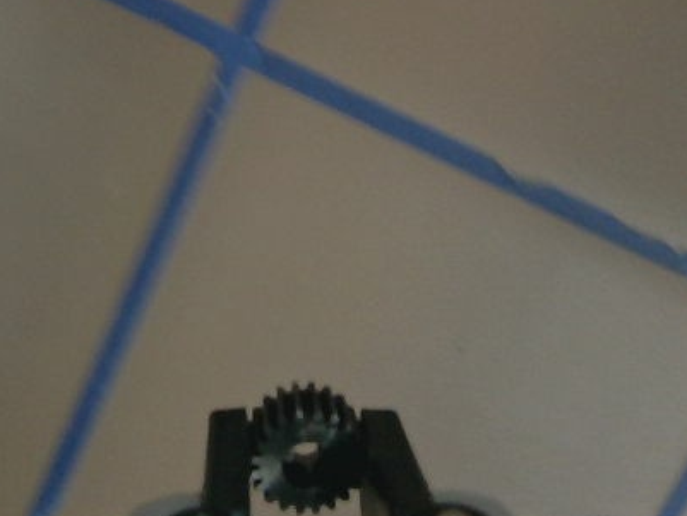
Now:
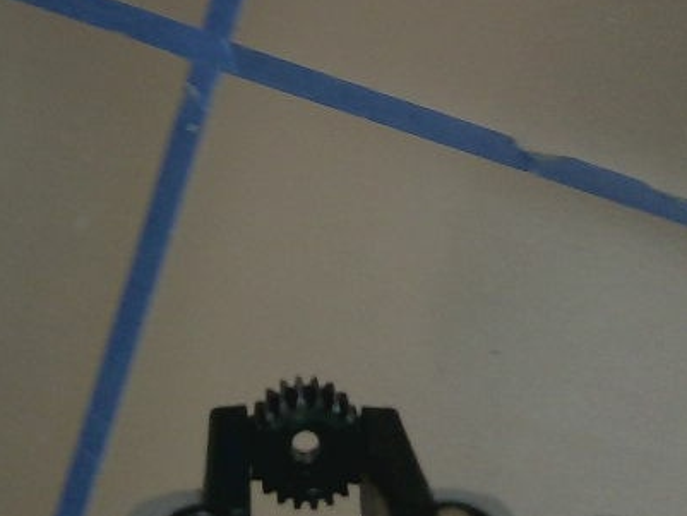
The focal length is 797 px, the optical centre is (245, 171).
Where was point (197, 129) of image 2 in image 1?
[216, 119]
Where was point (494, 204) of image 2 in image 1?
[473, 216]
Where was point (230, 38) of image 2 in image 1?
[255, 38]
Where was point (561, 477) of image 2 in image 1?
[500, 464]
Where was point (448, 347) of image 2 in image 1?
[414, 335]
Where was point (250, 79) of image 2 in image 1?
[269, 78]
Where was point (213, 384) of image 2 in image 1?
[203, 338]
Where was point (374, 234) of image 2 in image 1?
[361, 228]
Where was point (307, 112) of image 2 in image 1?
[315, 113]
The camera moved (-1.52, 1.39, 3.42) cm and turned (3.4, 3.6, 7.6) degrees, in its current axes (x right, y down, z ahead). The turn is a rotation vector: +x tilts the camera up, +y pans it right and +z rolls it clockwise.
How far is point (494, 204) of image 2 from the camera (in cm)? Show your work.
Same point in image 1: (473, 216)
Lens distortion: small
Corrected for the turn = (473, 216) rotated by (-3.4, -3.6, -7.6) degrees = (428, 235)
Shift in x = 428 - 494 = -66 px
Pixels from centre = 428 - 245 = 183 px
Depth = (focal length * move right - pixels from centre * move ahead) / shift = (797 * (-1.52) - 183 * 3.42) / (-66) = (-1211.44 - 625.86) / (-66) = -1837.3 / (-66) = 27.8 cm
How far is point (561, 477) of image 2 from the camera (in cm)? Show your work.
Same point in image 1: (500, 464)
Lens distortion: small
Corrected for the turn = (500, 464) rotated by (-3.4, -3.6, -7.6) degrees = (490, 479)
Shift in x = 490 - 561 = -71 px
Pixels from centre = 490 - 245 = 245 px
Depth = (focal length * move right - pixels from centre * move ahead) / shift = (797 * (-1.52) - 245 * 3.42) / (-71) = (-1211.44 - 837.9) / (-71) = -2049.34 / (-71) = 28.9 cm
